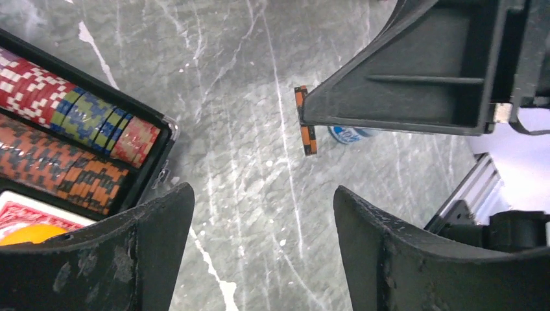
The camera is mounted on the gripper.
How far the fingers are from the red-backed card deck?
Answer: Close to 0.180 metres.
